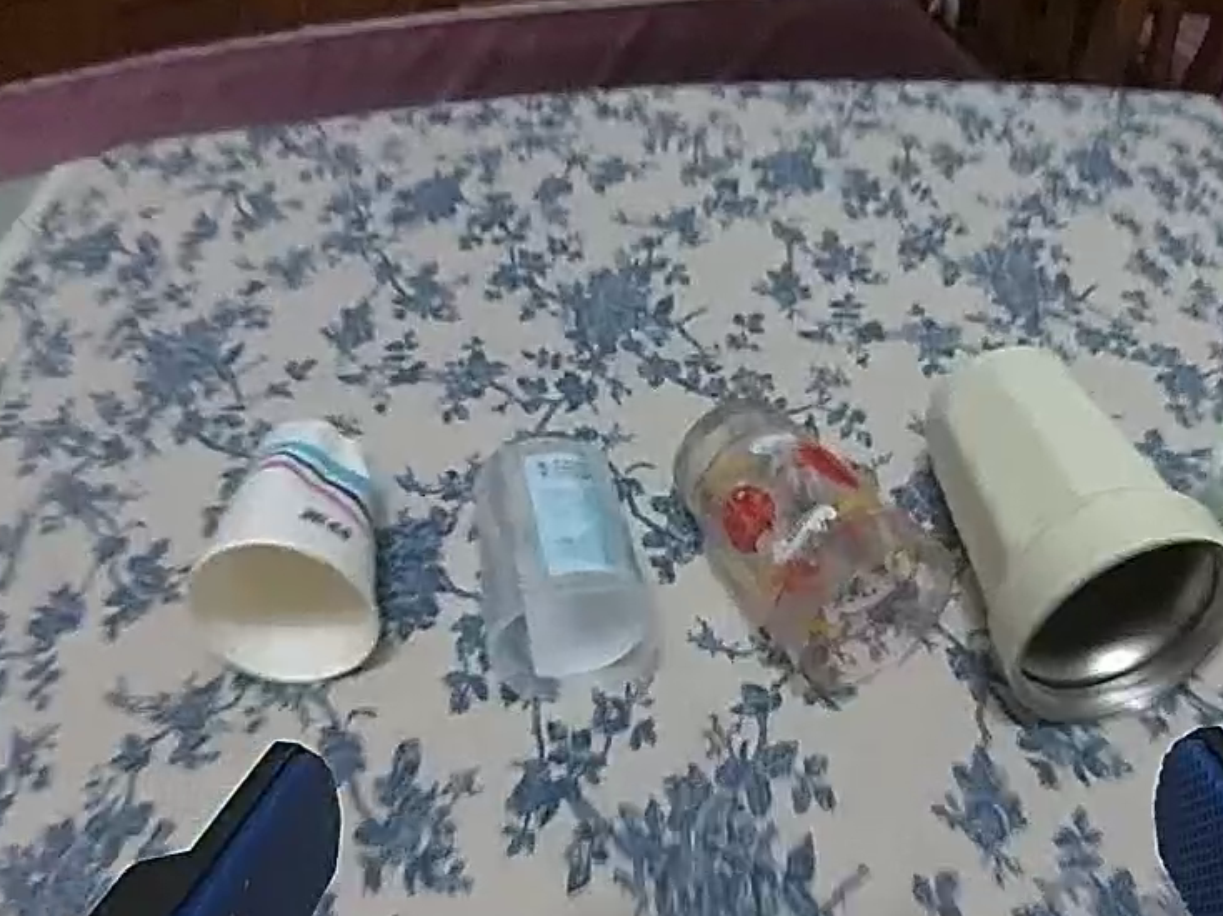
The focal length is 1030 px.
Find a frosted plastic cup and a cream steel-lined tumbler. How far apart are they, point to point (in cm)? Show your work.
Frosted plastic cup: pixel (565, 560), depth ~ 32.8 cm
Cream steel-lined tumbler: pixel (1078, 527), depth ~ 31.5 cm
Difference in the image plane ~ 16.5 cm
Depth difference = 32.8 - 31.5 = 1.3 cm
Total distance = sqrt(difference in the image plane**2 + depth difference**2) = sqrt(16.5**2 + 1.3**2) = 16.6 cm
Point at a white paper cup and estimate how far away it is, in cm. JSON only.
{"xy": [295, 552], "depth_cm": 31.7}
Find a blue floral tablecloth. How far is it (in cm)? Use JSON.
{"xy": [687, 893], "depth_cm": 30.1}
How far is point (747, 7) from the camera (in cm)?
116.8
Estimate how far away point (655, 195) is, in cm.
61.5
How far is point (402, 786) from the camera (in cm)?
32.1
